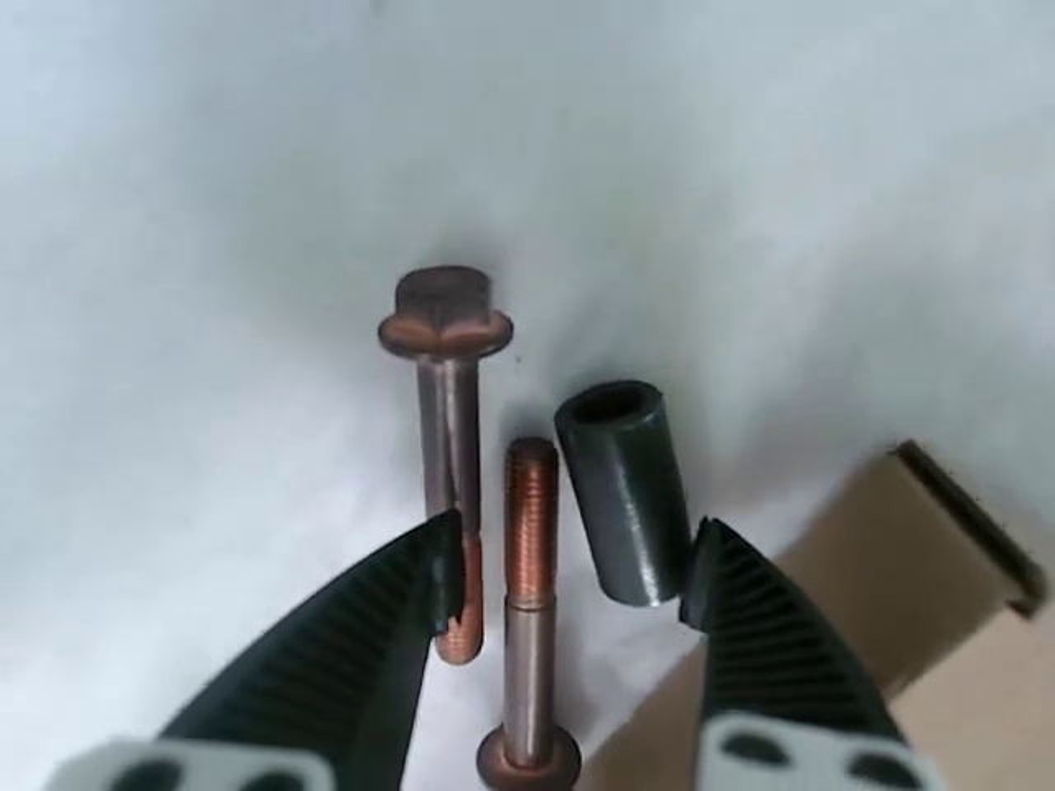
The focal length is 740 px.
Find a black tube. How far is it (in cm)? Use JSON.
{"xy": [614, 429], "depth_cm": 12.4}
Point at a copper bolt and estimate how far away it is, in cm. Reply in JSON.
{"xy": [529, 753], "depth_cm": 16.3}
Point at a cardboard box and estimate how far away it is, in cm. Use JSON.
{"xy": [910, 569], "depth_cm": 13.1}
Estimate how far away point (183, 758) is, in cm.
7.3
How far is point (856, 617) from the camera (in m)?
0.14
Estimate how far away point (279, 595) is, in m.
0.16
